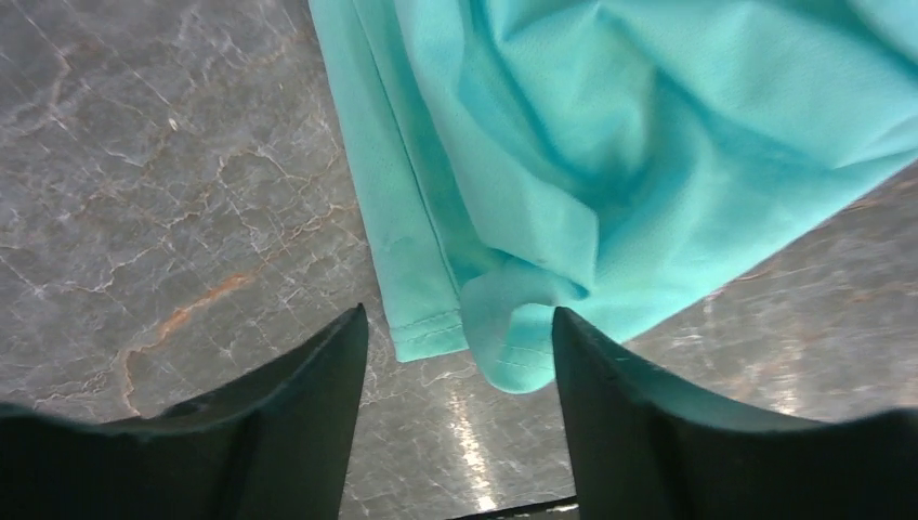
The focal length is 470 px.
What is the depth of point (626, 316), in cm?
16.9
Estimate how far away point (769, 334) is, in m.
0.213
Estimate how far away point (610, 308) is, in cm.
16.4
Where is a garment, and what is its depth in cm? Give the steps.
Location: (603, 145)
Endpoints: (358, 196), (861, 196)
Span in the image = 861 - 358 = 503 px
Actual span ≈ 18.6 cm
Distance from the camera = focal length * actual span / span in the image = 470 * 18.6 / 503 = 17.4 cm
